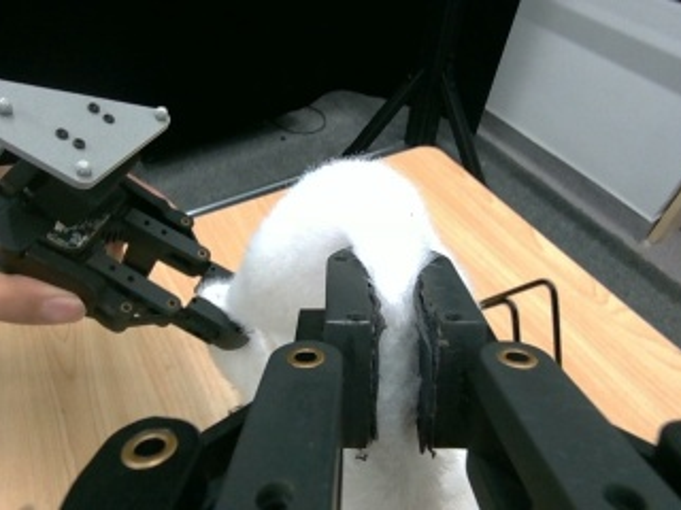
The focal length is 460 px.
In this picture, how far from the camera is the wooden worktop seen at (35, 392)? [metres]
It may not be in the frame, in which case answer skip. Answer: 0.36 meters
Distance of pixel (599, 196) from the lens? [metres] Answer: 1.41 meters
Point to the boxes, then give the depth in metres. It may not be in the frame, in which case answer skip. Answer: skip
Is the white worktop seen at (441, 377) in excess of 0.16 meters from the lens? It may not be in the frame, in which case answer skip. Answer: skip
